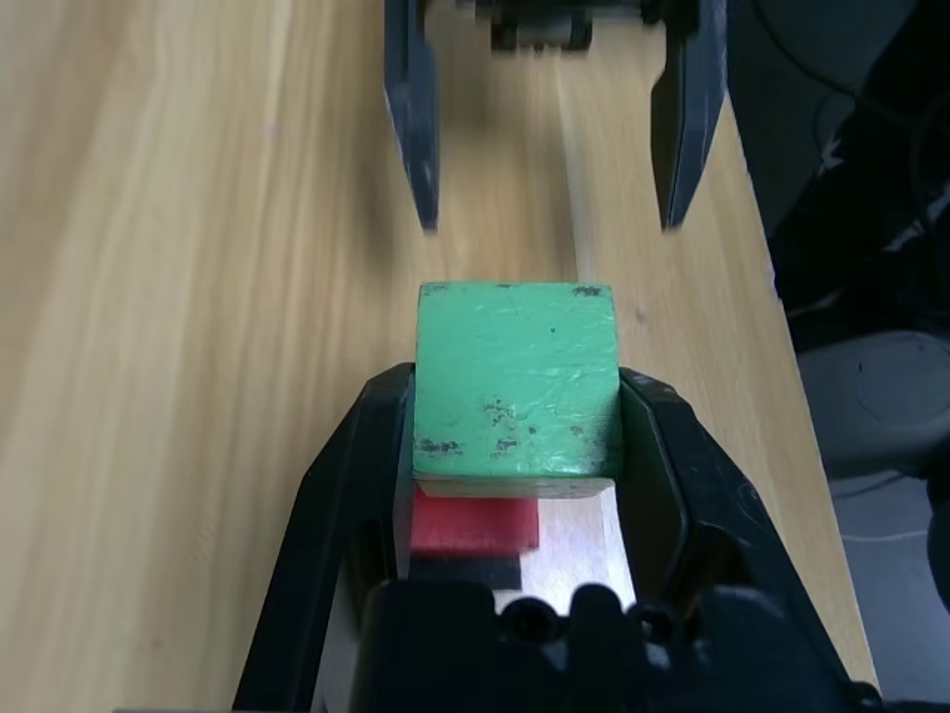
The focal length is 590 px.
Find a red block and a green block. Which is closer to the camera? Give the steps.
Red block: pixel (450, 526), depth ≈ 17.7 cm
Green block: pixel (515, 360), depth ≈ 11.1 cm
Compare the depths: 11.1 < 17.7
Answer: green block
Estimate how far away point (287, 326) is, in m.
0.244
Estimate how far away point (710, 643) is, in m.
0.059
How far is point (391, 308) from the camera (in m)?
0.250
